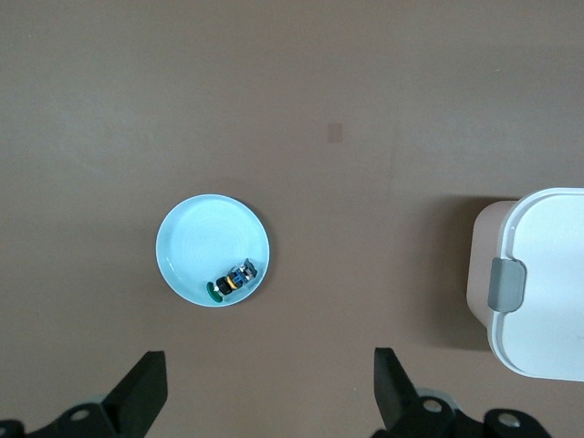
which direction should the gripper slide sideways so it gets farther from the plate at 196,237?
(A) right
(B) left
(A)
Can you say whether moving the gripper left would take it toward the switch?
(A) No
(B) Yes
(B)
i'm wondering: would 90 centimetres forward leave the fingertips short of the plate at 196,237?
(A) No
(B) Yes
(A)
